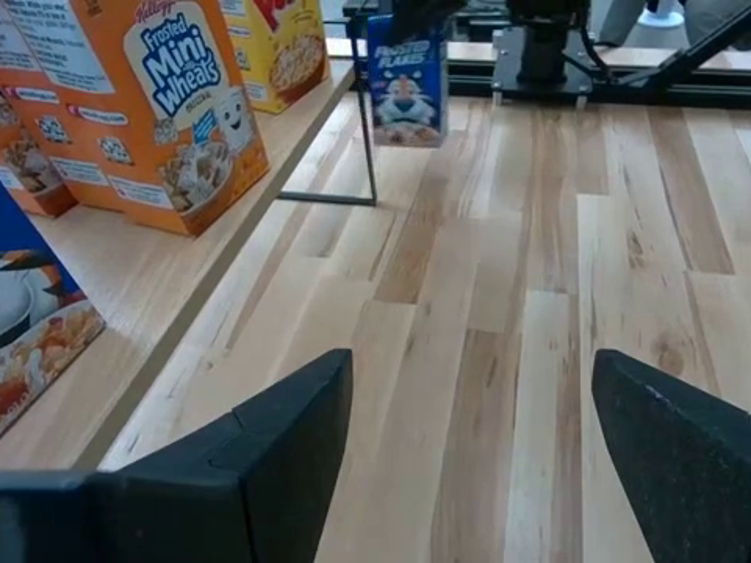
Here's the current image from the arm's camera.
- Would the centre of the photo get closer to the orange cereal box at pixel (43, 102) if the orange cereal box at pixel (43, 102) were nudged slightly rightward?
- Yes.
- If the orange cereal box at pixel (43, 102) were slid straight up to the top edge of the photo, would it still be in the right half?
- No.
